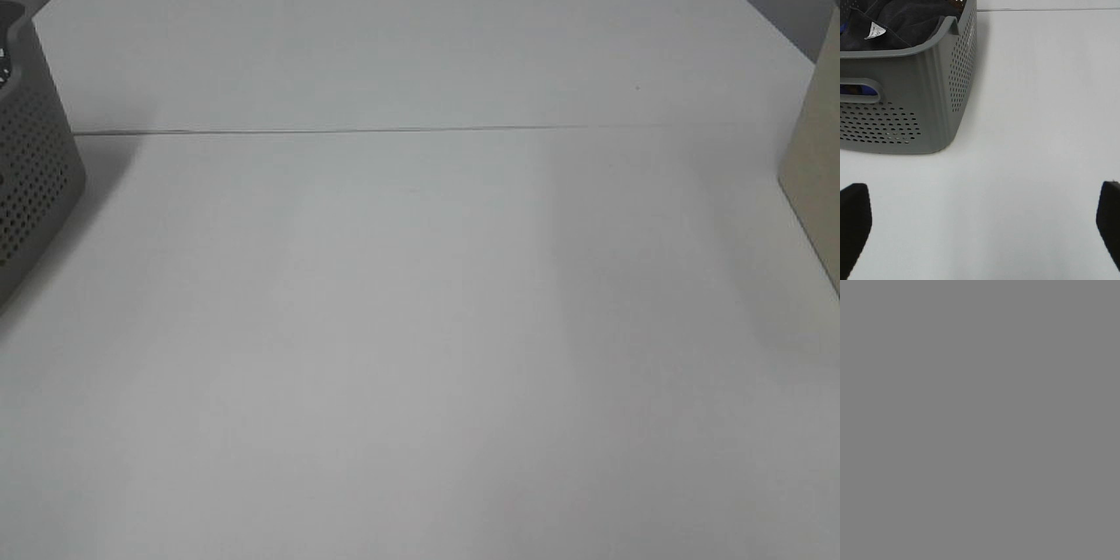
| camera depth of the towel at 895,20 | 52.9 cm |
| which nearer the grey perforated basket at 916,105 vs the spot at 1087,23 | the grey perforated basket at 916,105 |
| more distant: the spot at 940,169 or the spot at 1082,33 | the spot at 1082,33 |
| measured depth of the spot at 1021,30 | 65.4 cm |
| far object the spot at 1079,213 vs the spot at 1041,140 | the spot at 1041,140 |
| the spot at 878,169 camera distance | 45.6 cm |
